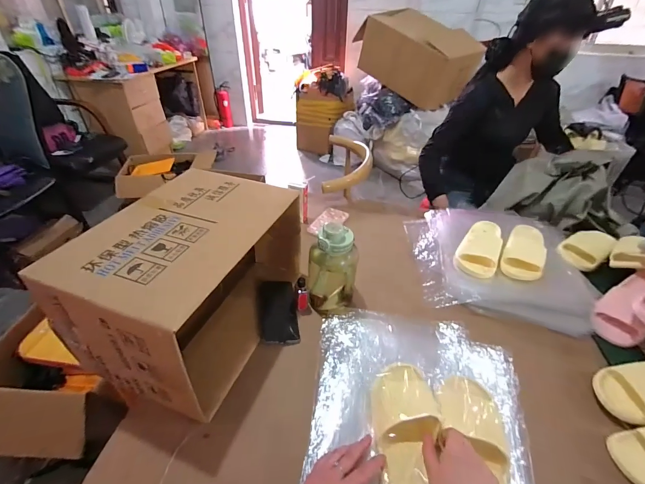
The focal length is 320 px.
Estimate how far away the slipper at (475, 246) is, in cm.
88.7
